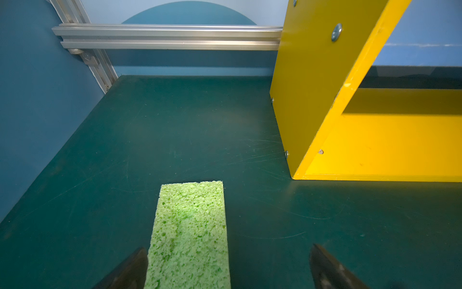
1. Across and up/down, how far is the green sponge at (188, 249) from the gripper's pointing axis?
left 3.4 cm, then down 4.6 cm
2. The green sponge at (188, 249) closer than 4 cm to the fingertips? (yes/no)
no
